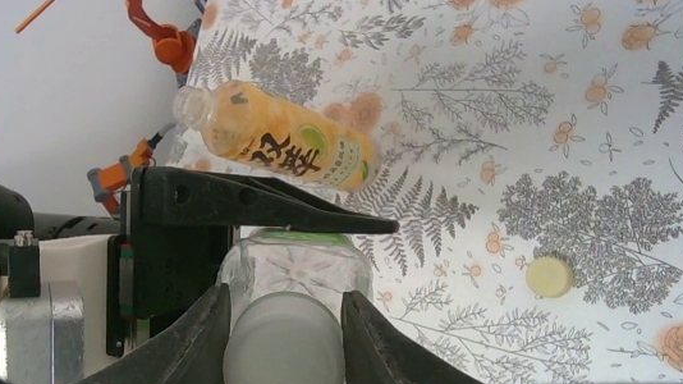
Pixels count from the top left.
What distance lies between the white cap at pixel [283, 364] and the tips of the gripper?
2.5 cm
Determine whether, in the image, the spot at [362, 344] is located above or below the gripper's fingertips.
below
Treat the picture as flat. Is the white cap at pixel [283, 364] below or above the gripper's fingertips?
below
